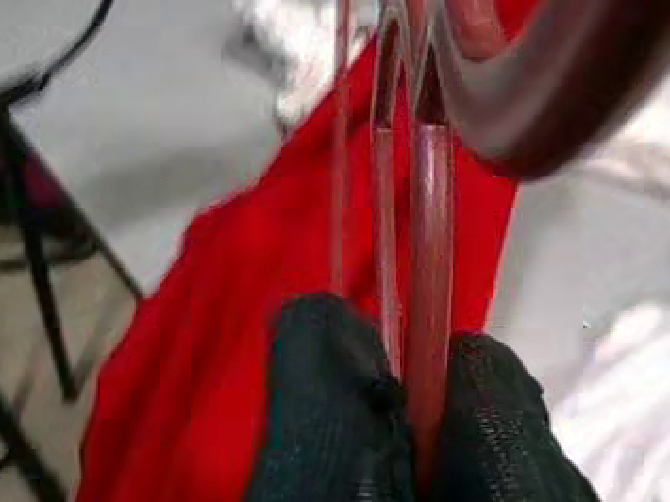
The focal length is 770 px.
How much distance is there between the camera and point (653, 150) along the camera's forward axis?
21.53 inches

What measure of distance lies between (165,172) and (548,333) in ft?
0.857

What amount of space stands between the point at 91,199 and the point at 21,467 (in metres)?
0.761

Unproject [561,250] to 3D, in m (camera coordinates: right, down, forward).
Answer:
(0.136, 0.000, 0.462)

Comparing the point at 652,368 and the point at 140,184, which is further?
the point at 140,184

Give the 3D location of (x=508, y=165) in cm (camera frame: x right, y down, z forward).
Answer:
(1.4, -0.7, 6.4)

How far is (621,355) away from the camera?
360mm

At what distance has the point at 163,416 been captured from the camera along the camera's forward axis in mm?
313

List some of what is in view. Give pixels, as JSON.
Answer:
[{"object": "dark red hanger", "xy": [397, 129]}]

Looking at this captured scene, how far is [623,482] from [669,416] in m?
0.041

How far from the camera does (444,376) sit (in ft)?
0.244

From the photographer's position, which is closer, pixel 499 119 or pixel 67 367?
pixel 499 119

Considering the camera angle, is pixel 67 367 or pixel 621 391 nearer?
pixel 621 391

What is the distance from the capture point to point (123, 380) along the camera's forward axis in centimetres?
34.6

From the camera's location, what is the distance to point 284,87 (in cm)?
60.1

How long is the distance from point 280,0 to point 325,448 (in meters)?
0.623

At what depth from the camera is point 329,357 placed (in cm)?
7.5

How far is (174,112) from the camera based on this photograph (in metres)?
0.566
